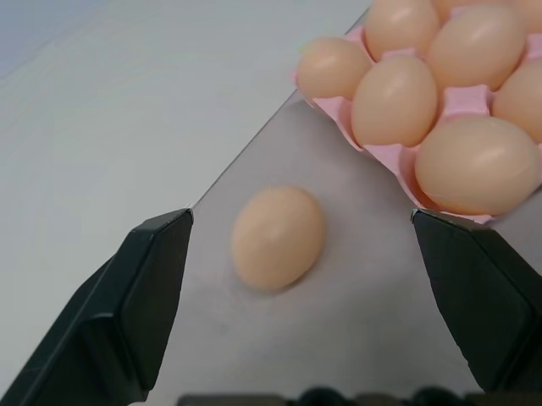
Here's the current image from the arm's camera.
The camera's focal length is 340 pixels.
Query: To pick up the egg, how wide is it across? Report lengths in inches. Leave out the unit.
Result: 1.6
